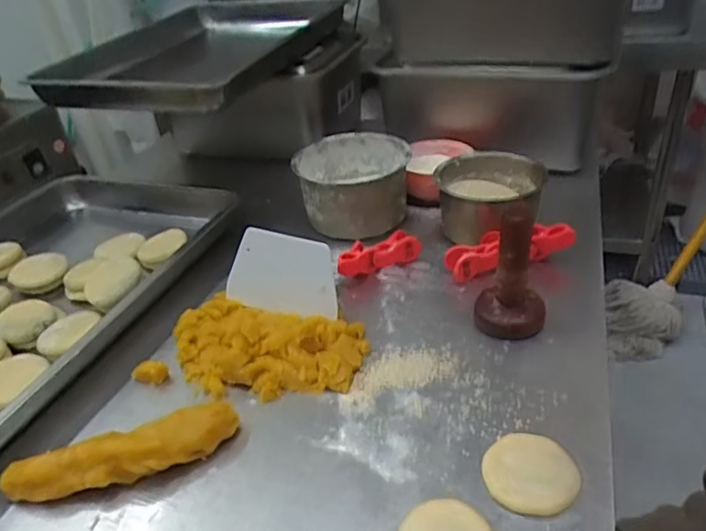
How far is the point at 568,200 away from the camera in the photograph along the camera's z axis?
775 millimetres

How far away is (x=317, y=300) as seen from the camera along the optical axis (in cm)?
60.3

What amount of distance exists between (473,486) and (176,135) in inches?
31.78

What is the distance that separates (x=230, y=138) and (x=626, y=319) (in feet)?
4.12

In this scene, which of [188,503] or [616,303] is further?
[616,303]

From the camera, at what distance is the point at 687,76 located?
1766mm

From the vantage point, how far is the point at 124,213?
0.87m

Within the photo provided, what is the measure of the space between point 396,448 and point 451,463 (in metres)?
0.05

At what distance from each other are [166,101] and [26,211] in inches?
12.01

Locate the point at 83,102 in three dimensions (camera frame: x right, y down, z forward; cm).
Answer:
(-37.3, -22.6, 80.2)

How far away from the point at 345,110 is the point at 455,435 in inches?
25.93

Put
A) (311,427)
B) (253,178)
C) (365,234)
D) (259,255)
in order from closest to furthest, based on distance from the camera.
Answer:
(311,427)
(259,255)
(365,234)
(253,178)

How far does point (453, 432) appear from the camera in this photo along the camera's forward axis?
1.584 ft

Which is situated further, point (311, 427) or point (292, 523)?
point (311, 427)

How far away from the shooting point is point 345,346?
55.2cm

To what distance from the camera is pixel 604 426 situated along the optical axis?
47.0 cm

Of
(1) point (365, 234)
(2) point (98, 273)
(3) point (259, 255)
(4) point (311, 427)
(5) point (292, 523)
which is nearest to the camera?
(5) point (292, 523)

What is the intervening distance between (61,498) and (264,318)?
229 mm

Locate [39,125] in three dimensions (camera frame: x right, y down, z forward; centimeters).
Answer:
(-89.3, -40.0, 165.1)

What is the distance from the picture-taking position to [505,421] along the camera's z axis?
488mm

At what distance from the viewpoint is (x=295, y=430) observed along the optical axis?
0.49 m

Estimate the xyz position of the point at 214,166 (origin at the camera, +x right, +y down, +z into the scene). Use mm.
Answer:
(-247, -176, 1029)

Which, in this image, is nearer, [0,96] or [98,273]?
[98,273]
